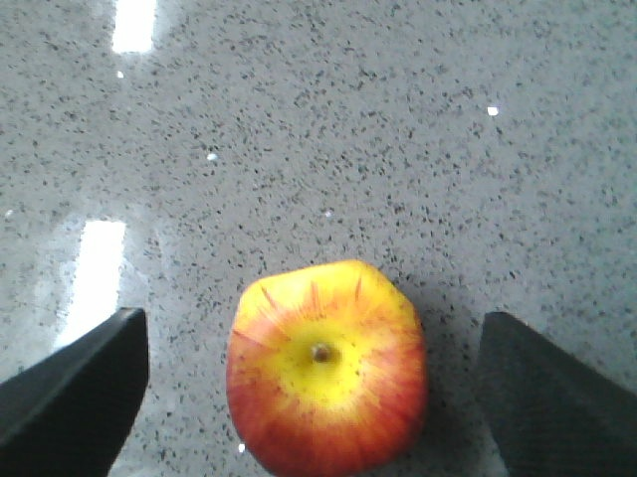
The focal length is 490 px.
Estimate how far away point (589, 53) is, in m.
0.242
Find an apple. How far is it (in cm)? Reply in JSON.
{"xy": [327, 369], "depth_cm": 14.8}
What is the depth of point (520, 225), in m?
0.218
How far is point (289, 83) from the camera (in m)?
0.247
